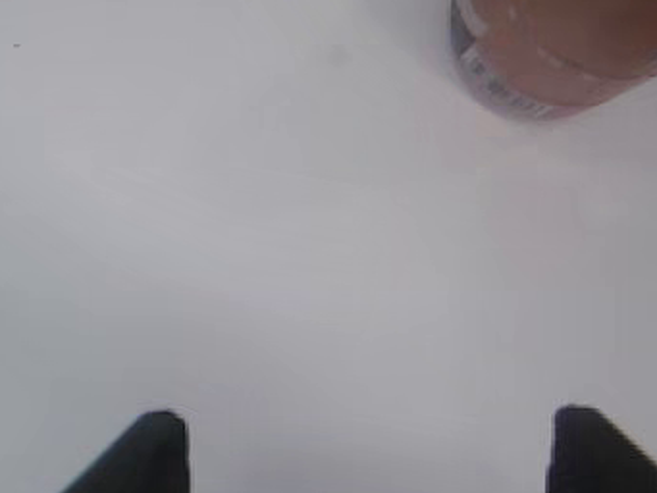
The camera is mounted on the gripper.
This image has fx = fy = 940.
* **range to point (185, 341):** 0.264 metres
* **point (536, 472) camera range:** 0.276 metres
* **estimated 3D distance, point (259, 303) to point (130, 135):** 0.059 metres
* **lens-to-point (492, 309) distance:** 0.276 metres
